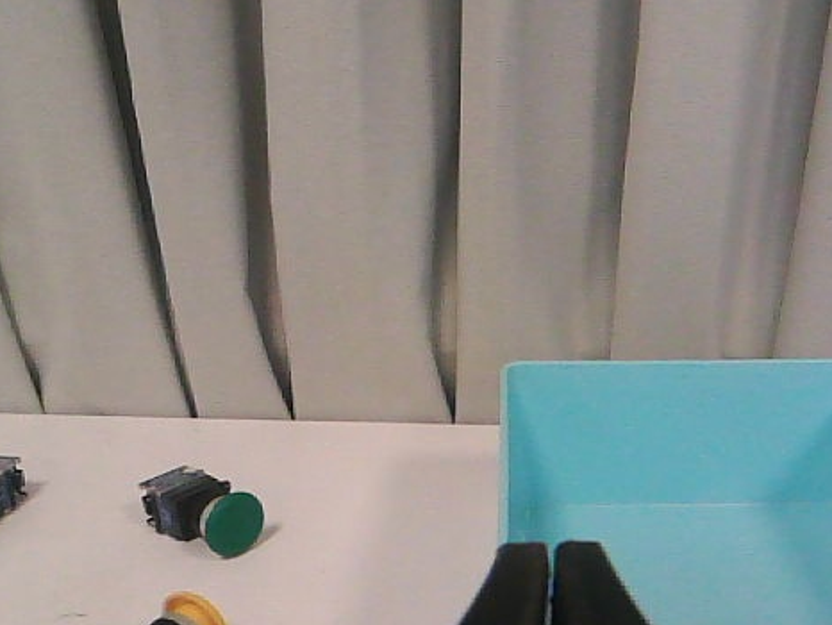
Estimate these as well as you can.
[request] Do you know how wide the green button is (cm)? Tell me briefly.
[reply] It measures about 3.3 centimeters.
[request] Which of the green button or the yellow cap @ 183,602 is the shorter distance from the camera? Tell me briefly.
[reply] That's the yellow cap.
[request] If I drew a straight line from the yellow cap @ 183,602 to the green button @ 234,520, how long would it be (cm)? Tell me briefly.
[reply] Just about 9.4 centimeters.
